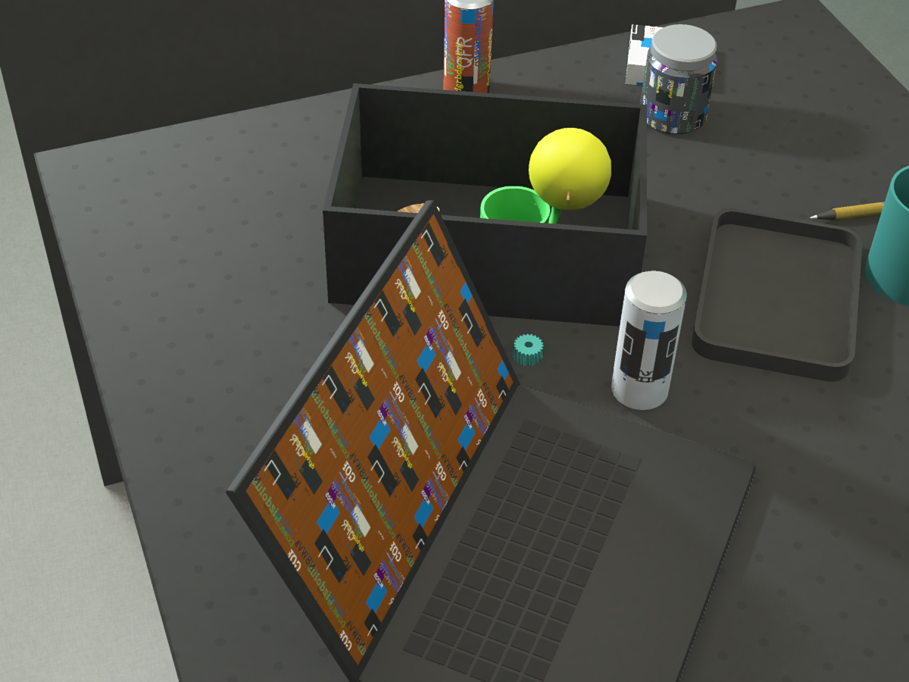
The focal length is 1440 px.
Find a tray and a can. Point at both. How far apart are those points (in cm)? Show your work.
Tray: pixel (779, 295), depth ≈ 143.6 cm
Can: pixel (648, 339), depth ≈ 125.7 cm
Difference in the image plane ≈ 16.2 cm
Depth difference = 143.6 − 125.7 = 17.9 cm
Total distance = √(difference in the image plane² + depth difference²) = √(16.2² + 17.9²) = 24.1 cm
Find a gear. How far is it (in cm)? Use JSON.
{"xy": [528, 349], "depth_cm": 135.9}
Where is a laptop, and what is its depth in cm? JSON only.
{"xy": [479, 502], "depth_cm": 123.6}
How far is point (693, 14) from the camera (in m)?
2.023
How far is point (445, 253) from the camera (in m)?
1.232
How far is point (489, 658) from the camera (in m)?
1.128
